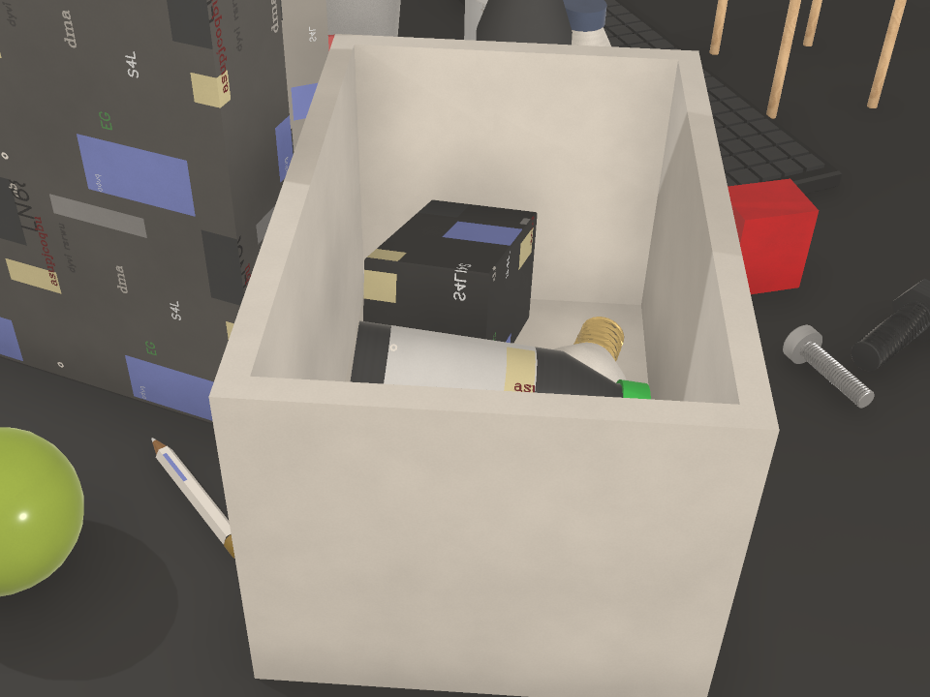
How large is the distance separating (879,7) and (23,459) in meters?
0.913

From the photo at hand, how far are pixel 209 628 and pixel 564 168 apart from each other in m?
0.322

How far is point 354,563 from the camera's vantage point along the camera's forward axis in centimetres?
46.0

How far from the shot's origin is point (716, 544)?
43.9 centimetres

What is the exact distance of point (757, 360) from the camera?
1.406 feet

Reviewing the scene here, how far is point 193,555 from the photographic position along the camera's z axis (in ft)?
1.866

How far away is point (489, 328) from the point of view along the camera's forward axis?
57.8 centimetres

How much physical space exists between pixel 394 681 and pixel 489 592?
0.077 meters

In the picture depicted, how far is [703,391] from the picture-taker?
48.4 cm

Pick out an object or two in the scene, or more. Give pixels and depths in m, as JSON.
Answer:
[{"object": "box", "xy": [454, 272], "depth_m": 0.564}, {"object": "block", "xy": [773, 232], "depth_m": 0.715}]

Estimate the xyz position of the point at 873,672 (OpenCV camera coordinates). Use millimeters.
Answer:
(186, 148, 525)

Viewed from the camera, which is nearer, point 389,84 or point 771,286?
point 389,84

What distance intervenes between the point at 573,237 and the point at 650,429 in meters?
0.310

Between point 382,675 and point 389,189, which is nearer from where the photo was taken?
point 382,675

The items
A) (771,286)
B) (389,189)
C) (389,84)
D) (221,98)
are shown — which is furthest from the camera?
(771,286)

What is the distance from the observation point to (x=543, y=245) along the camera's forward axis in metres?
0.704

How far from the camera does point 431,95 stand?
644mm

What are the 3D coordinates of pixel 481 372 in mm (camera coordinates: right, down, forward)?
(8, 11, 524)
